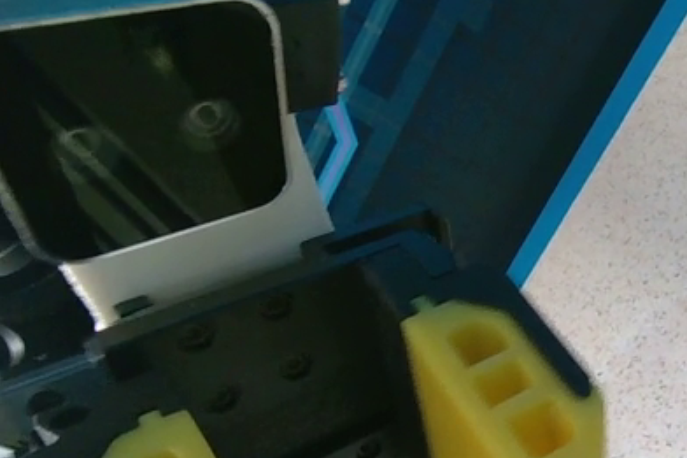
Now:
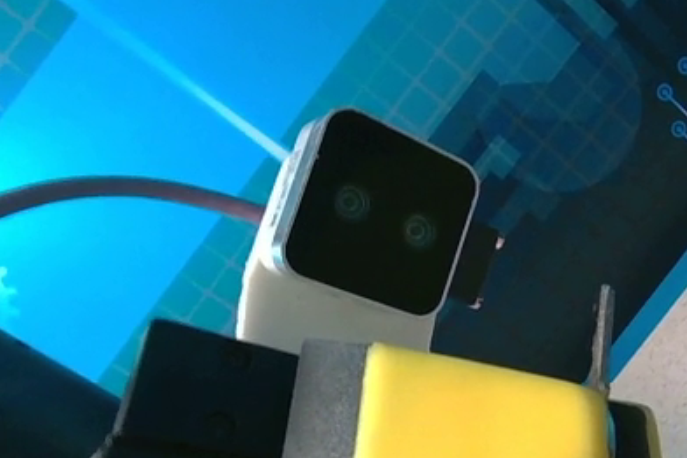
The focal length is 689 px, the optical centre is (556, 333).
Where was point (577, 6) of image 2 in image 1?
out of view
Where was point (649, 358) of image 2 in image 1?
[608, 173]
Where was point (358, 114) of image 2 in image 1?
moved
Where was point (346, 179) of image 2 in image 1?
moved
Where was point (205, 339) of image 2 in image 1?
moved
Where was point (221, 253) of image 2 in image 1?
hidden
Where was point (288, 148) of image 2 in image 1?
out of view
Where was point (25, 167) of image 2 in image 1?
out of view
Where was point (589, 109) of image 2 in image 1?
out of view
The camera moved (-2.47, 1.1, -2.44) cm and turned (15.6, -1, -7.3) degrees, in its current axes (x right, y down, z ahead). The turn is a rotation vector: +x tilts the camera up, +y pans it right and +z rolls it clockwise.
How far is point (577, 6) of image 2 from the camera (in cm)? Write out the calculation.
Same point in image 1: out of view, so can't triangulate
Depth ≈ 71.1 cm
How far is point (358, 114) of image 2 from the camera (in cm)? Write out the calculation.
Same point in image 1: it moved, so can't triangulate
Depth ≈ 15.9 cm
